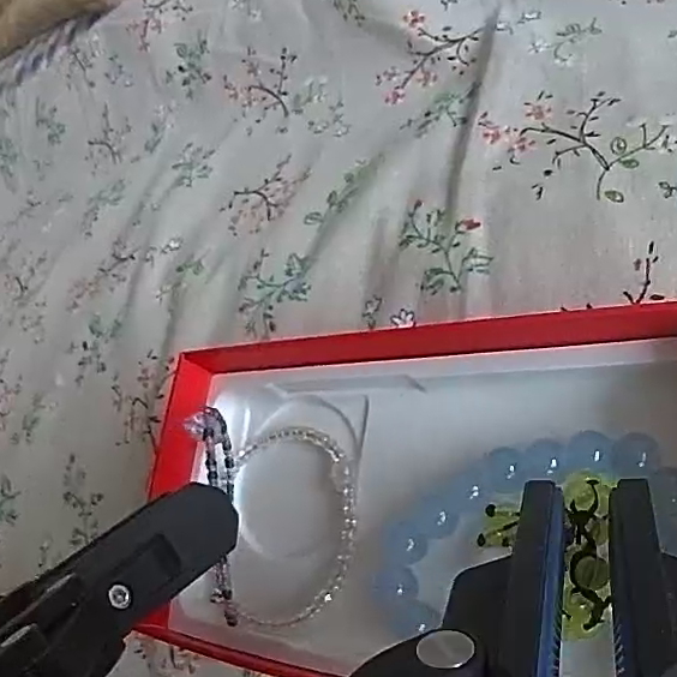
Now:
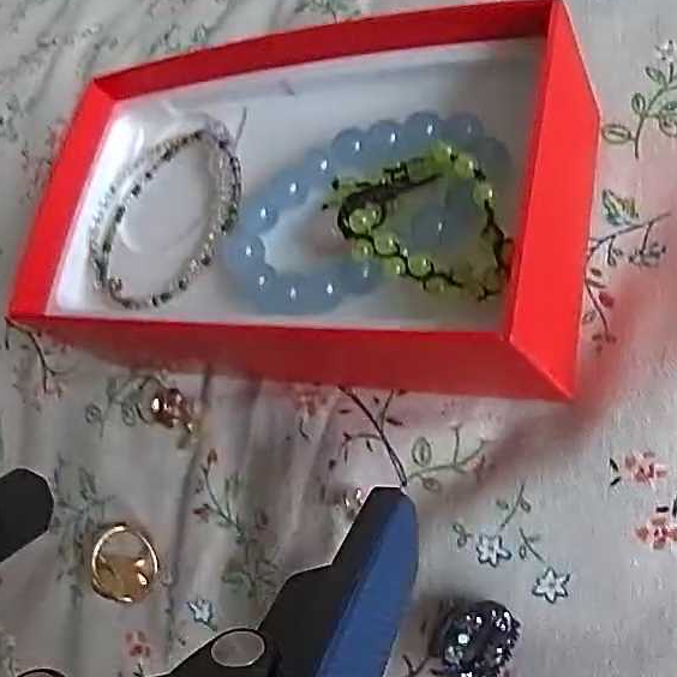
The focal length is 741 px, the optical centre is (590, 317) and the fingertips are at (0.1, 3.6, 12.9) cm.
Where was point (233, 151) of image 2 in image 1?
[358, 453]
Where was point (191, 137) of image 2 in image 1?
[307, 434]
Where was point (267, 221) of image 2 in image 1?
[415, 552]
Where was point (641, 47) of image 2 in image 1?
out of view
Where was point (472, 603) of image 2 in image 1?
out of view
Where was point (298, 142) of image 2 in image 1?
[435, 450]
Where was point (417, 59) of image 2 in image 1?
[569, 360]
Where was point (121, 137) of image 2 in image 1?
[225, 413]
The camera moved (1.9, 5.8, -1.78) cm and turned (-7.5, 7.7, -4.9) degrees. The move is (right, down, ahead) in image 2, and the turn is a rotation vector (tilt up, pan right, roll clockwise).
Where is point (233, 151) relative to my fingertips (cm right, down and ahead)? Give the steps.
Match in image 1: (358, 453)
Lens distortion: too large to triangulate
Depth by eye: about 21.0 cm
Right of the camera: about -11.3 cm
Down from the camera: about -5.2 cm
From the fingertips = (right, down, depth) - fingertips = (-11.3, -5.2, 21.0) - (0.1, 3.6, 12.9) = (-11.4, -8.8, 8.1) cm
Between the fingers? no
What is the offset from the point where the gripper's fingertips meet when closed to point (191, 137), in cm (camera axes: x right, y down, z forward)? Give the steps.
Match in image 1: (307, 434)
Lens distortion: too large to triangulate
Depth by eye: about 21.6 cm
Right of the camera: about -13.3 cm
Down from the camera: about -6.0 cm
From the fingertips = (right, down, depth) - fingertips = (-13.3, -6.0, 21.6) - (0.1, 3.6, 12.9) = (-13.4, -9.6, 8.7) cm
Between the fingers? no
